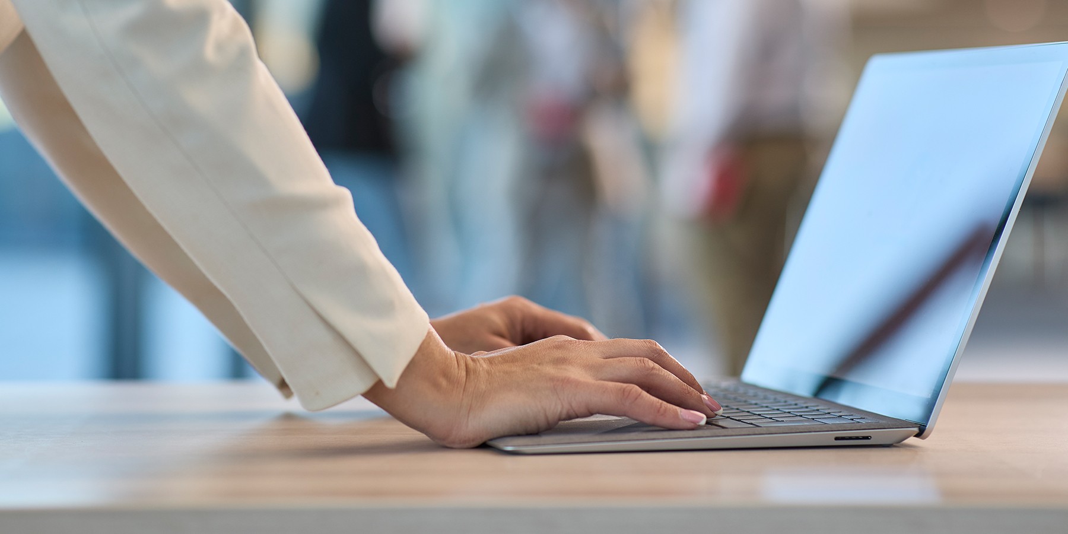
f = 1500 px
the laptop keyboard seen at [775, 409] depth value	83.1 centimeters
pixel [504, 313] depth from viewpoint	101.8 centimeters
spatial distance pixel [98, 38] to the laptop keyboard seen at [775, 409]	40.6 centimeters
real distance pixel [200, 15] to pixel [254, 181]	8.9 centimeters
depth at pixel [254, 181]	73.2 centimeters
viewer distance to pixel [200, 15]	74.4 centimeters
